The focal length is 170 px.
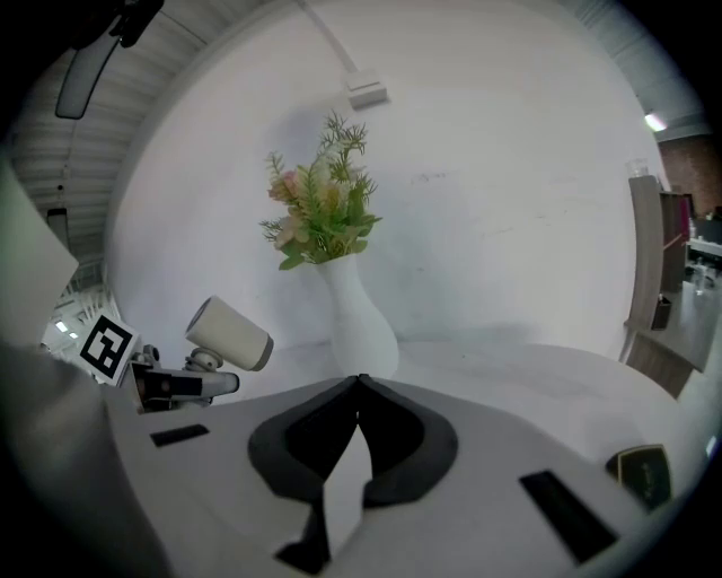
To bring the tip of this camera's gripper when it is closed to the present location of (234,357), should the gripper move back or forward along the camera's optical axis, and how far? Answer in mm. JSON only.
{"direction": "forward", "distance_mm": 77}

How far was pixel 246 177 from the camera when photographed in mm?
361

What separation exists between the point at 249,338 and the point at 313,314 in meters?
0.232

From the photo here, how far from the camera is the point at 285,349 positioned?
467 mm

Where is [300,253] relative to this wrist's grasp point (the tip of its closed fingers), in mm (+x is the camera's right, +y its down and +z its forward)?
(-65, -98, 91)

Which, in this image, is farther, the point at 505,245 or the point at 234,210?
the point at 234,210

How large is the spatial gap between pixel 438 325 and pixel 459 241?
198 millimetres

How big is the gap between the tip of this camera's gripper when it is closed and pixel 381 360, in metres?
0.150

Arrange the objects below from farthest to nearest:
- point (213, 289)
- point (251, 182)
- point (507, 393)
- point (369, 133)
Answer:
point (213, 289)
point (251, 182)
point (369, 133)
point (507, 393)

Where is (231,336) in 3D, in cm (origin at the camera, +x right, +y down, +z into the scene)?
(-16.1, 5.7, 18.0)

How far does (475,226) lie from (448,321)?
222 mm

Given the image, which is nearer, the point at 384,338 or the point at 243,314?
the point at 384,338

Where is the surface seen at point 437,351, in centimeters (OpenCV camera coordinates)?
(13.6, 10.7, 27.8)

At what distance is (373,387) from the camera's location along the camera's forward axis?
0.294 ft

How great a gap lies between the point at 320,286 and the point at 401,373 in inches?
10.39

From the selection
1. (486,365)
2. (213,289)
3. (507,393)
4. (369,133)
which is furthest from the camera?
(213,289)

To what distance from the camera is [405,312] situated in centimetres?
38.4

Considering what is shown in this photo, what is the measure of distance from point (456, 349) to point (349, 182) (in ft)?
0.973

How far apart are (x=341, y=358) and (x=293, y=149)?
471 millimetres

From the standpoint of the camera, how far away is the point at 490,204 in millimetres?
293

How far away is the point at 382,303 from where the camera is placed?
0.388 m

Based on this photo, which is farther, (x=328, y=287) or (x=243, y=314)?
(x=243, y=314)

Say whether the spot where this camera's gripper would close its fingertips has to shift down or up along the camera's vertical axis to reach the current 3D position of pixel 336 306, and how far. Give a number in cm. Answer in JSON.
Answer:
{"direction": "up", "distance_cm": 3.1}

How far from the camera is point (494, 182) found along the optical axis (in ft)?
0.911

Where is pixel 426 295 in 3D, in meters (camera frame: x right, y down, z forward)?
(0.150, 0.010, 0.368)

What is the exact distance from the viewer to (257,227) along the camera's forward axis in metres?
0.393

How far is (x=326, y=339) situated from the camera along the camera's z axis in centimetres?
44.3
